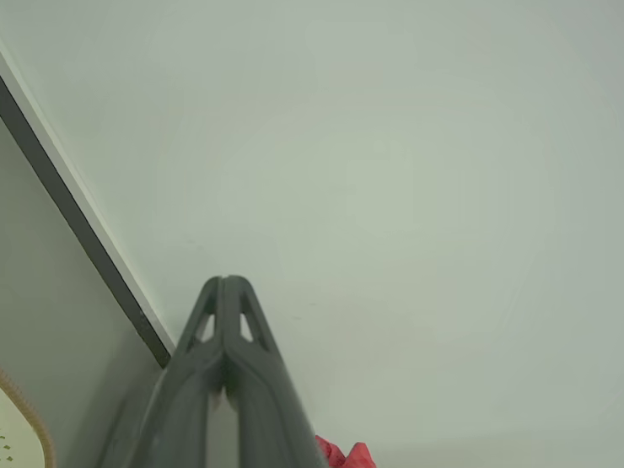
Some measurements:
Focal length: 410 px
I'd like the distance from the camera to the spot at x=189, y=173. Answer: 25.6 in
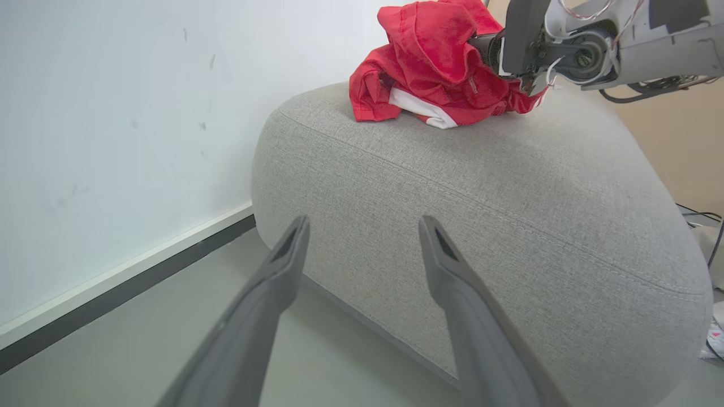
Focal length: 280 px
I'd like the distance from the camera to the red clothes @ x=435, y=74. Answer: 11.7 in
